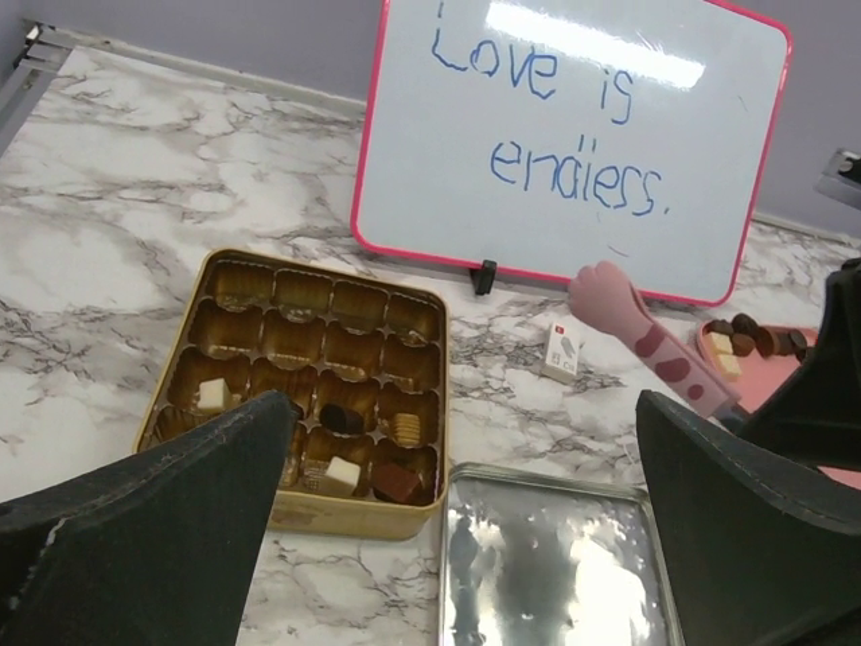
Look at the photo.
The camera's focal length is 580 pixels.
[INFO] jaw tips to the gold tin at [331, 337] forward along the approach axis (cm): 19.2
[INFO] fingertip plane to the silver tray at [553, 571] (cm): 5.5
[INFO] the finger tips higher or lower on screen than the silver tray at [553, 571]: higher
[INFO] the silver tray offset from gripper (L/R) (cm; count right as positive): 5.4
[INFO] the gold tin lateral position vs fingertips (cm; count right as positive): -10.8
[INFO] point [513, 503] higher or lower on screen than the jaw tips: lower
